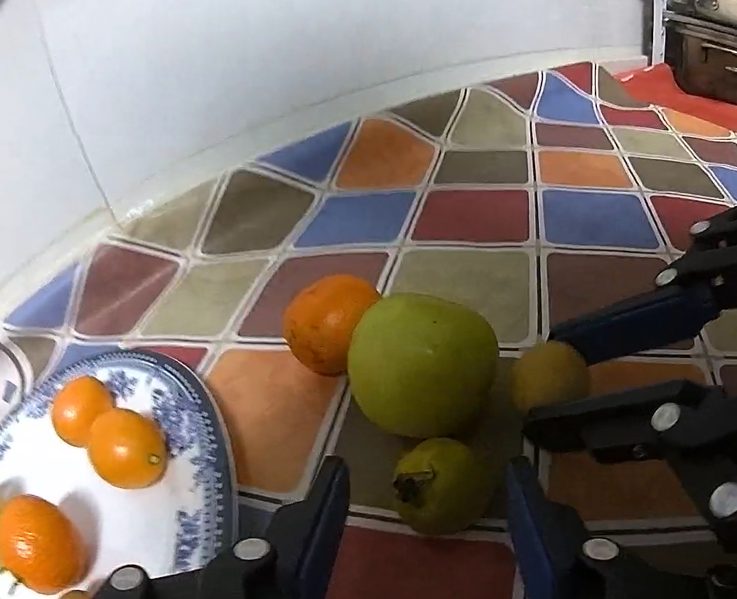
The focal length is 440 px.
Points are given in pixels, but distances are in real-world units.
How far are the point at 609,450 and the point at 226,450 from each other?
0.125 meters

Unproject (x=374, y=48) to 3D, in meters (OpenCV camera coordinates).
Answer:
(-0.001, -0.214, 0.327)

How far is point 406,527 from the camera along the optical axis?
0.404ft

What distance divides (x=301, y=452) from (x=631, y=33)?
695 millimetres

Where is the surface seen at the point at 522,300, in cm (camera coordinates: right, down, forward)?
(7.0, -0.1, 19.2)

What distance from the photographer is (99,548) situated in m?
0.133

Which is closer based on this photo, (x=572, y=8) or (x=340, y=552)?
(x=340, y=552)

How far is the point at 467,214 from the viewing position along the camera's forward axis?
26.1cm

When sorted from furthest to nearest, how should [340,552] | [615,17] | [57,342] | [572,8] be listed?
[615,17] → [572,8] → [57,342] → [340,552]

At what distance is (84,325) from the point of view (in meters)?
0.261

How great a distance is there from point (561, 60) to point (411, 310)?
0.460 meters

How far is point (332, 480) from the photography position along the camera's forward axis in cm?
9.7

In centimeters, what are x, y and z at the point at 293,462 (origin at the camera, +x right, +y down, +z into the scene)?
(-2.9, 5.9, 15.1)

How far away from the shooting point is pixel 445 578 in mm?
107

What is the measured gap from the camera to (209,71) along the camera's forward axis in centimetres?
27.0

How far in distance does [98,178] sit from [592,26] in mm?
569

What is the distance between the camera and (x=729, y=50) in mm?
359

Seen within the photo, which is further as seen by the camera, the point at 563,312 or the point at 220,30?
the point at 220,30

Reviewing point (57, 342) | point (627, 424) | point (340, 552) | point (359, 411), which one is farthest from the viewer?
point (57, 342)

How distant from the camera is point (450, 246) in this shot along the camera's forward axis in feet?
0.773

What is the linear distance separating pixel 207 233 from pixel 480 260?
0.612ft

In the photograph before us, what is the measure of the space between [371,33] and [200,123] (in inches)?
6.15

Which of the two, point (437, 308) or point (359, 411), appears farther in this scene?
point (359, 411)
